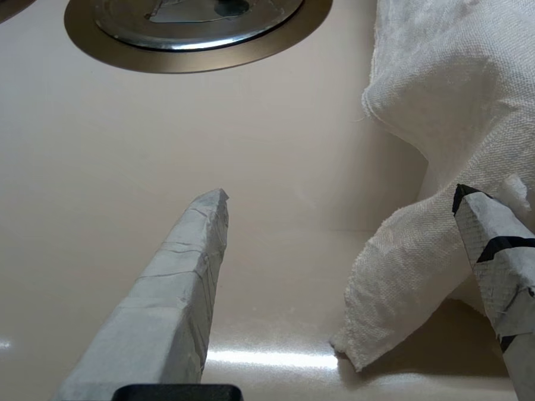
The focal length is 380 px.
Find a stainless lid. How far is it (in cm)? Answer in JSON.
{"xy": [157, 24], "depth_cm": 39.9}
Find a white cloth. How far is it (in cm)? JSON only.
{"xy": [532, 88], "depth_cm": 12.7}
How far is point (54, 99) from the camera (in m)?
0.350
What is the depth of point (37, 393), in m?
0.204
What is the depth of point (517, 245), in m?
0.093
